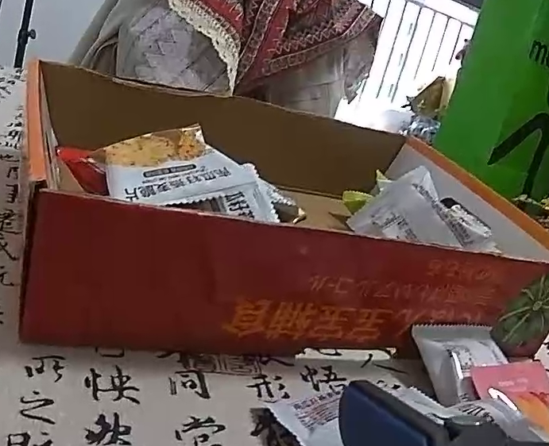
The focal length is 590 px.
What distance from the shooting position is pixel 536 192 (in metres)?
0.747

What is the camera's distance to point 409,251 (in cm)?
26.9

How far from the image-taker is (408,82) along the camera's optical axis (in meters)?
3.970

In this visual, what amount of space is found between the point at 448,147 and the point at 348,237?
1.719 ft

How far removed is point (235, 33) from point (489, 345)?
93.3 centimetres

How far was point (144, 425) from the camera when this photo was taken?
20.8 cm

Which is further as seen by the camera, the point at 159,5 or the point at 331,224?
the point at 159,5

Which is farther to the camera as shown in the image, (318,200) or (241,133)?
(318,200)

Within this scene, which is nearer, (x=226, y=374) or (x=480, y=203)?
(x=226, y=374)

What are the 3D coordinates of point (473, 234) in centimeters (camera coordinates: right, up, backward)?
(11.6, -0.6, -33.3)

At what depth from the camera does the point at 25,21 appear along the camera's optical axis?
1554 mm

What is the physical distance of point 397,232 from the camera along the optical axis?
352 mm

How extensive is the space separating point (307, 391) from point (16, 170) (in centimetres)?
24.7

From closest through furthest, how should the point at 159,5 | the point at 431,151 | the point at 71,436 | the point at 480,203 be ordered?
the point at 71,436, the point at 480,203, the point at 431,151, the point at 159,5

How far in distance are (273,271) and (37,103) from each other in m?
0.148

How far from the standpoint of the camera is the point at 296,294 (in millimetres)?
257

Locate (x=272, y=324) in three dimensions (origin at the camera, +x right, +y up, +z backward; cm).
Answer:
(-0.1, -4.5, -26.2)

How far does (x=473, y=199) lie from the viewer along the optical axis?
442mm

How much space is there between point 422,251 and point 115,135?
252mm

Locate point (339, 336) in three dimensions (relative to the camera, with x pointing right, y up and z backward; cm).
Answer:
(3.2, -5.4, -28.3)

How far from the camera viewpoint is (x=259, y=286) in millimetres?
248

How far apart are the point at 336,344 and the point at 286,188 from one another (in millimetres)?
231

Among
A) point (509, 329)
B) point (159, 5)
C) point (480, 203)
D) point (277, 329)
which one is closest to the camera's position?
point (277, 329)
